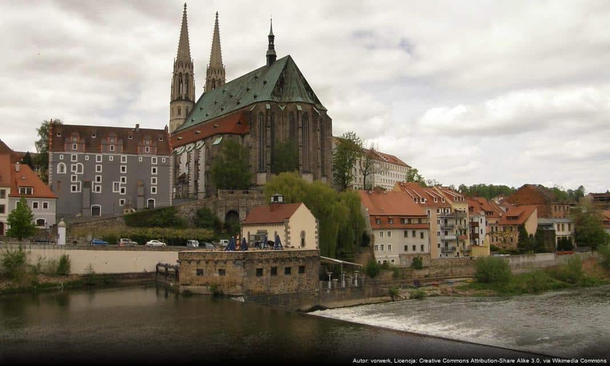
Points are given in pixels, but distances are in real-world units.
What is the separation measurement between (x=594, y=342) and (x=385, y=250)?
110ft

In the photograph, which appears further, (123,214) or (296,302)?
(123,214)

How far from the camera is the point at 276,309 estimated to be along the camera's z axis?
43.7 m

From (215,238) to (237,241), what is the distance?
24404 millimetres

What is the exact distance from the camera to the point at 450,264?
217 feet

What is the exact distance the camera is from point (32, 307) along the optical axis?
42.4 meters

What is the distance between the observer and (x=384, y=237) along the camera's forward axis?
220ft

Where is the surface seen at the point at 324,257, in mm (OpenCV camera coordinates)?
(1741, 6783, 54844)

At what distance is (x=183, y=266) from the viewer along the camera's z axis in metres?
48.2

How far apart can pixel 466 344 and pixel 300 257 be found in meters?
18.5

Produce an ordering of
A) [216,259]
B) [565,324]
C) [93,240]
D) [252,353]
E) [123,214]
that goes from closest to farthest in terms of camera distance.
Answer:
[252,353] < [565,324] < [216,259] < [93,240] < [123,214]

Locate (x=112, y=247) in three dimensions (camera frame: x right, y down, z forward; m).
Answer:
(-18.15, 6.10, 56.75)

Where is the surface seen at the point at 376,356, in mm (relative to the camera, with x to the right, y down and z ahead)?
(3589, 8678, 30172)

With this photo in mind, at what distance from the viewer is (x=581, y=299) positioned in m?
52.5

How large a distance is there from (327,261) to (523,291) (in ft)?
62.3

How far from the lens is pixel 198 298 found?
45875 millimetres

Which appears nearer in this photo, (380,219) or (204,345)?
(204,345)

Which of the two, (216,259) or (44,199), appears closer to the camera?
(216,259)

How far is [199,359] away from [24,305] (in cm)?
2065

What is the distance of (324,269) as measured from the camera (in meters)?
57.3

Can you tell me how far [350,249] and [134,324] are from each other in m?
29.0

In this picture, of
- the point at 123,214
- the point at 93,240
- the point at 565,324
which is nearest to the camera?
the point at 565,324

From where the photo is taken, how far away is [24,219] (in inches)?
2215
